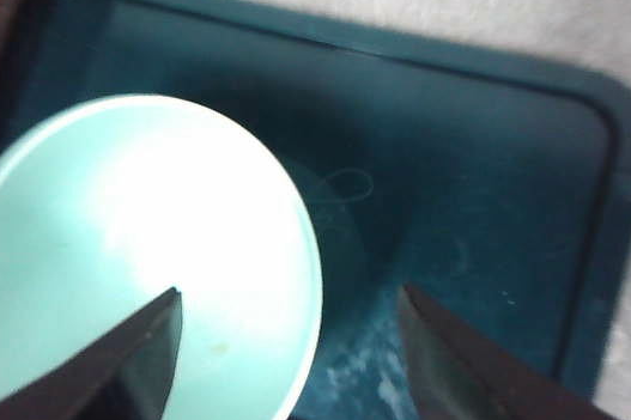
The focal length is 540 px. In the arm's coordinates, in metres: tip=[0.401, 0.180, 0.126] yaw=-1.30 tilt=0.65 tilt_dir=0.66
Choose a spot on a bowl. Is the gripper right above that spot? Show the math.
Bowl: pixel (122, 284)
Where the gripper would land: (324, 302)
Offset right in the picture ≈ -0.090 m
Offset up in the picture ≈ 0.006 m
Picture right, in the arm's axes = (cos(yaw), sin(yaw)) = (cos(-1.30), sin(-1.30)) = (0.267, -0.964)
Picture up, in the arm's axes = (-sin(yaw), cos(yaw)) = (0.964, 0.267)
Move = offset right × picture right + offset up × picture up = -0.090 × (0.267, -0.964) + 0.006 × (0.964, 0.267) = (-0.018, 0.088) m
Goal = tip + move = (0.401, 0.180) + (-0.018, 0.088) = (0.383, 0.268) m
Length of the move = √((-0.018)² + 0.088²) = 0.090 m
Lined up (within 0.02 m)? 0.090 ≥ 0.02, so no
